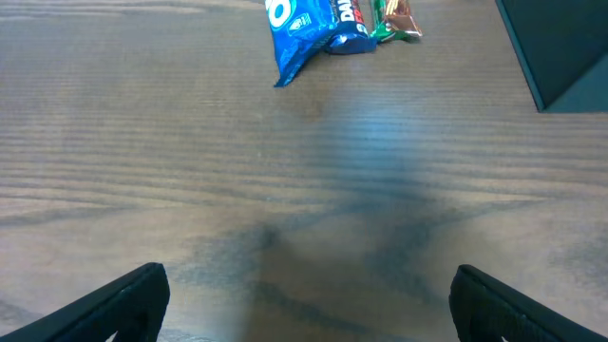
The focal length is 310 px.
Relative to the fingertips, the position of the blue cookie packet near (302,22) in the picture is higher.
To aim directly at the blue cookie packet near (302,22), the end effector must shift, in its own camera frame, up.
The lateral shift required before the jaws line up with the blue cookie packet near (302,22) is 0.2 cm left.
